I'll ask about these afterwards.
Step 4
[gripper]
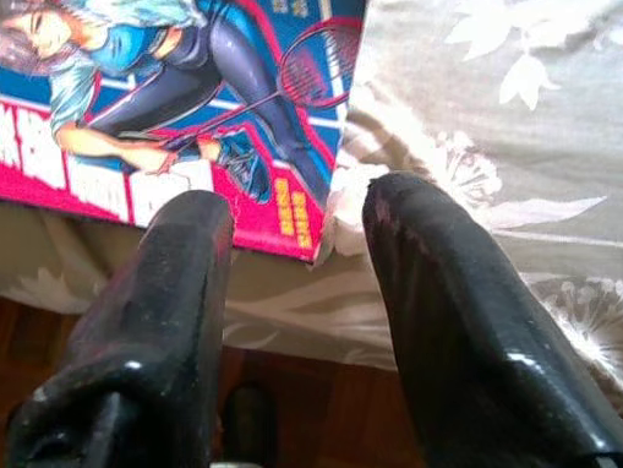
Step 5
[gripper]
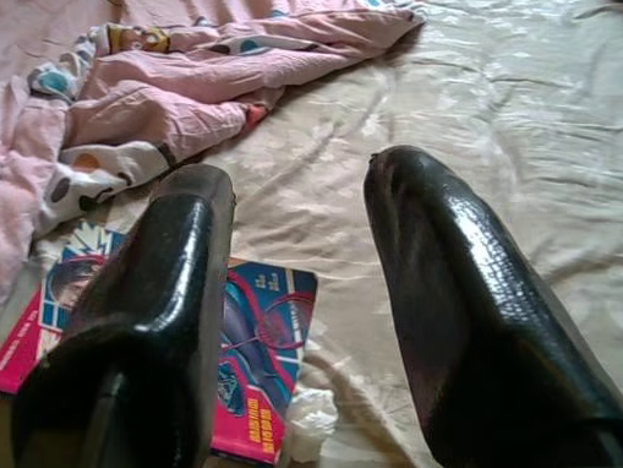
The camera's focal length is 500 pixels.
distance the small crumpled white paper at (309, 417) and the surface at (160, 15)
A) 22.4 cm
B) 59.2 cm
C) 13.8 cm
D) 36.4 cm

B

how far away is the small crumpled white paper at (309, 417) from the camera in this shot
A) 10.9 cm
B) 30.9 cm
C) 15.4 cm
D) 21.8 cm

B

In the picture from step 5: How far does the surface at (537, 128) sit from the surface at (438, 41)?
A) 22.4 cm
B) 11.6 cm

A

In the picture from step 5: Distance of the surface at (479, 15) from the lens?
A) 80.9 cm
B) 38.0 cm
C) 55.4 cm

A

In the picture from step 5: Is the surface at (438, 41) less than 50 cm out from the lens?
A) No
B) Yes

A

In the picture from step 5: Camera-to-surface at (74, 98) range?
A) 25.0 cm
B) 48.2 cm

B

